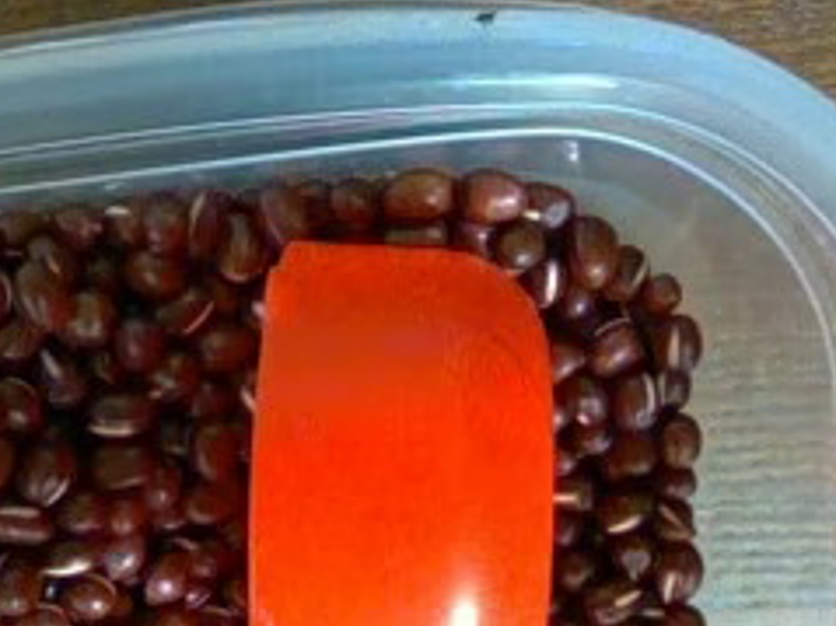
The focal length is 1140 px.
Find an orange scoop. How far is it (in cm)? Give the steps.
Position in the image: (400, 456)
Opposite edges: (249, 538), (550, 547)
Apparent size = √((550 - 249)² + (547 - 538)²) = 301 px
Real size ≈ 3.0 cm
Distance from the camera = focal length × real size / apparent size = 1140 × 3.0 / 301 = 11.4 cm
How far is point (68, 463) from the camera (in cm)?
12.2
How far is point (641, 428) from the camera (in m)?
0.134
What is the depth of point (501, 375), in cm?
11.3
